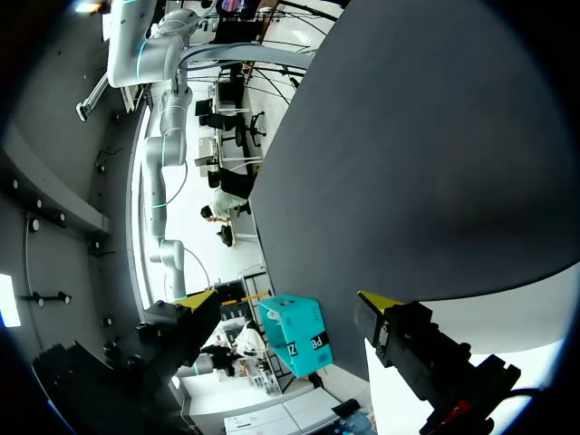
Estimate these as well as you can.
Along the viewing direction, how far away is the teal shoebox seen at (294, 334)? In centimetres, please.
around 58.4 cm

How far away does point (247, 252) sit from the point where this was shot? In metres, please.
around 3.469 m

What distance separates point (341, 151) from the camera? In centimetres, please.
around 42.8 cm

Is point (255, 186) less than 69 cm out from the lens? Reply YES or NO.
NO

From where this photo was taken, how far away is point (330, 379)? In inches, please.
around 86.3 in

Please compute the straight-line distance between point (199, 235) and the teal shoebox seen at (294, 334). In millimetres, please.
around 3115 mm

